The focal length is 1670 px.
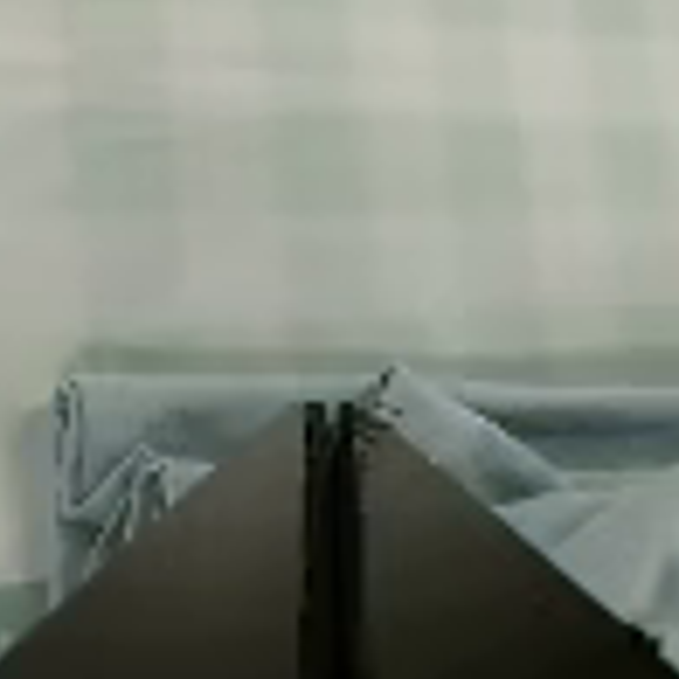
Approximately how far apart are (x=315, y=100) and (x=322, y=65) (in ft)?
0.047

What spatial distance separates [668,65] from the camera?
700 mm

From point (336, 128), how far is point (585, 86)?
12.4 centimetres

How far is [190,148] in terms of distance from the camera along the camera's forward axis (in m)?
0.573

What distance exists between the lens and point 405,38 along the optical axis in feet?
2.067

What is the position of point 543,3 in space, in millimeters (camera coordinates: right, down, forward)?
(83, -137, 670)

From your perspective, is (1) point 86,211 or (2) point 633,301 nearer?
(1) point 86,211

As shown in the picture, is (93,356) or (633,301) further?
(633,301)

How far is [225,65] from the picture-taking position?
586mm

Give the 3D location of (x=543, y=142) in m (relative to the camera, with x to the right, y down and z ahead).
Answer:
(0.081, -0.078, 0.657)

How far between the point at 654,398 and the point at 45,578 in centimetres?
25.7

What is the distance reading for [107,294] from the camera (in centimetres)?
54.8

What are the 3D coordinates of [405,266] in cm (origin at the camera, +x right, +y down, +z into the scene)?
(2.4, -2.7, 61.2)

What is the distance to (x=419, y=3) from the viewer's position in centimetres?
63.7

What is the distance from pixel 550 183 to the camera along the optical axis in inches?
25.76

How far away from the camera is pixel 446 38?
2.102 feet

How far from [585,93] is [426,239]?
107 millimetres

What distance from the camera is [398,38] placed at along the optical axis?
62.9cm

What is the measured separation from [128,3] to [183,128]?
1.86 inches

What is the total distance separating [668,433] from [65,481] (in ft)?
0.806
